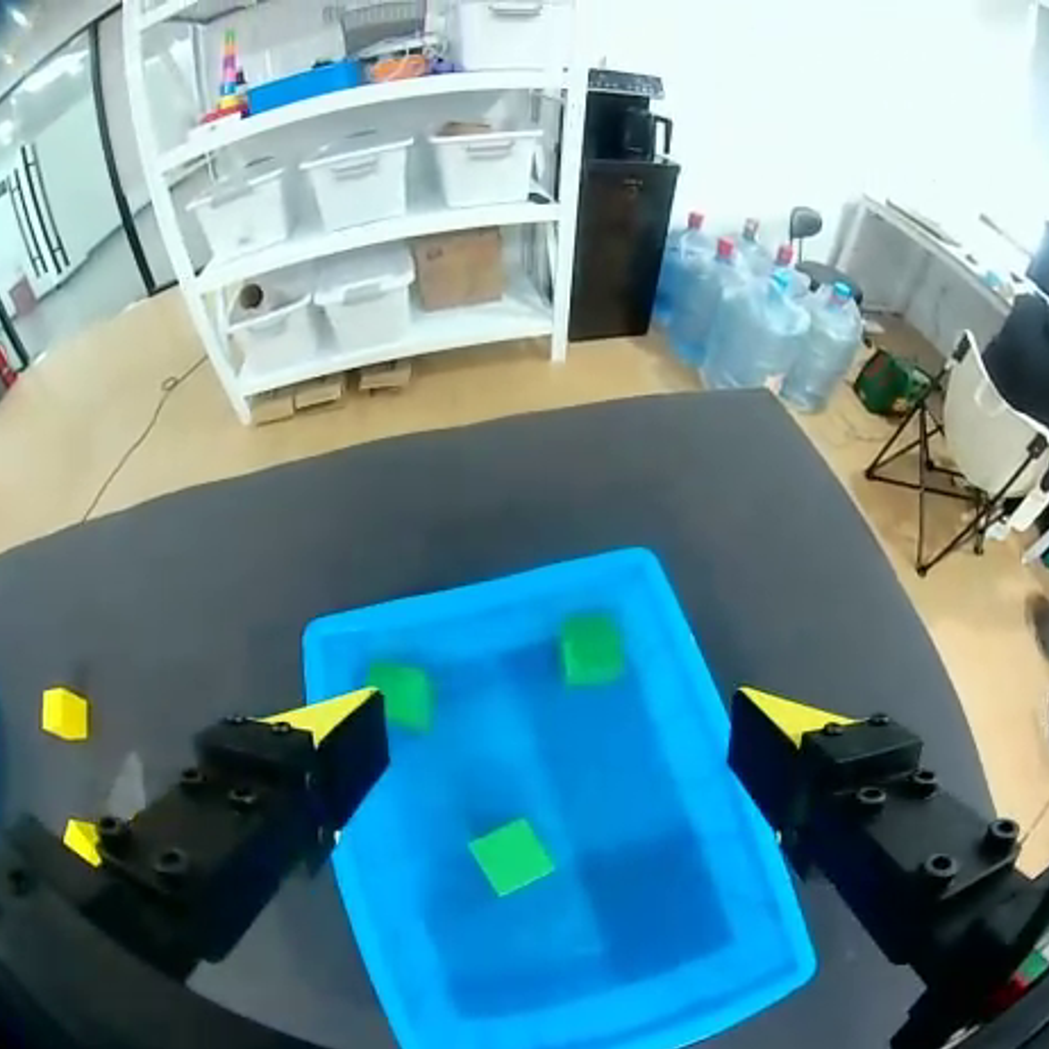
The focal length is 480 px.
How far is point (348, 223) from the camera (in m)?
0.992
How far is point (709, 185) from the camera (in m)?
1.420
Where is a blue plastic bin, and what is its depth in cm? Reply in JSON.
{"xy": [659, 932], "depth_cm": 18.0}
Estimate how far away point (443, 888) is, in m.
0.186
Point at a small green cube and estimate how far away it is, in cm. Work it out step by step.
Position in the image: (593, 659)
Edges: (592, 614), (592, 684)
Size in pixels = 684 - 614 = 70 px
True size ~ 3.7 cm
Depth = focal length * true size / size in pixels = 480 * 3.7 / 70 = 25.4 cm
